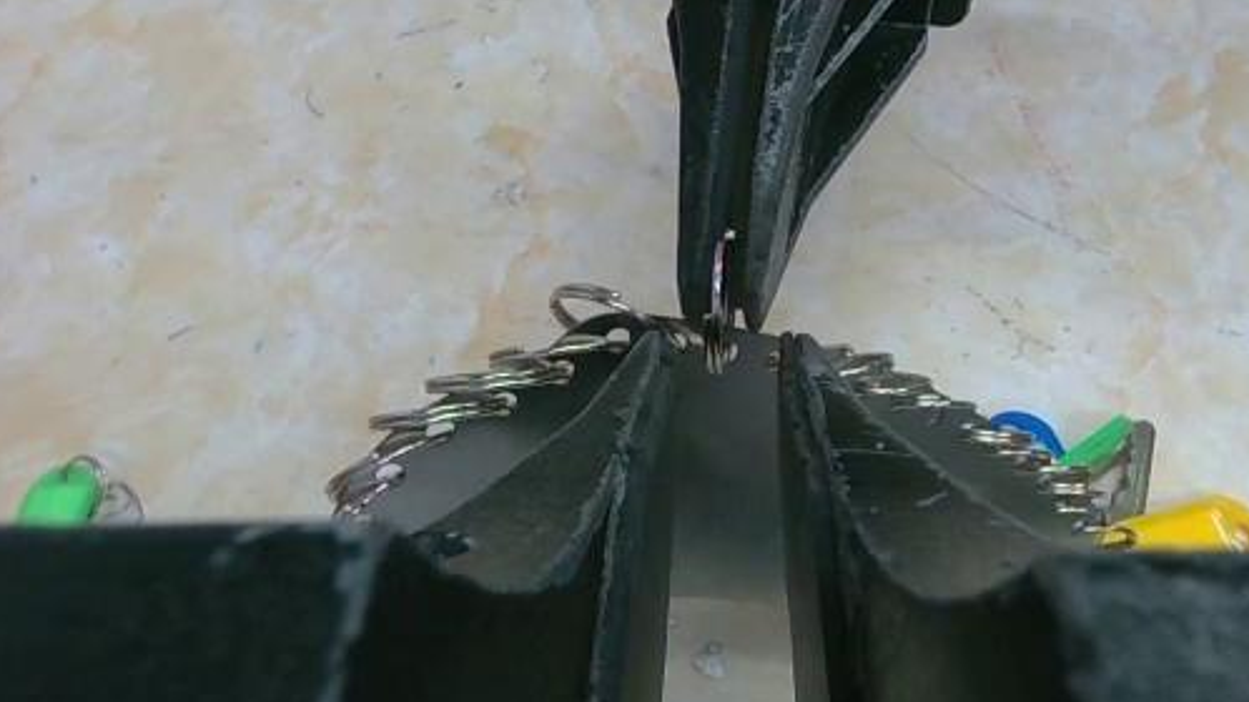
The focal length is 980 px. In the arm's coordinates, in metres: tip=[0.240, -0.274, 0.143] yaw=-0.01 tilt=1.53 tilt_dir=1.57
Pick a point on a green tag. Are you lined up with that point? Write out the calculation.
Green tag: at (66, 495)
Spot straight below the gripper: (737, 390)
Error right in the image ~ -0.214 m
Error up in the image ~ 0.035 m, after correcting for the viewing angle (in raw pixels, the point is below the landing spot)
Image right, in the arm's axes = (cos(yaw), sin(yaw)) = (cos(-0.01), sin(-0.01)) = (1.000, -0.010)
Image up, in the arm's axes = (-sin(yaw), cos(yaw)) = (0.010, 1.000)
Move = error right * image right + error up * image up = -0.214 * (1.000, -0.010) + 0.035 * (0.010, 1.000) = (-0.214, 0.037) m
New position = tip + move = (0.240, -0.274) + (-0.214, 0.037) = (0.026, -0.237) m
Distance to move = sqrt((-0.214)**2 + 0.037**2) = 0.217 m
Lined up (within 0.02 m)? 0.217 >= 0.02, so no
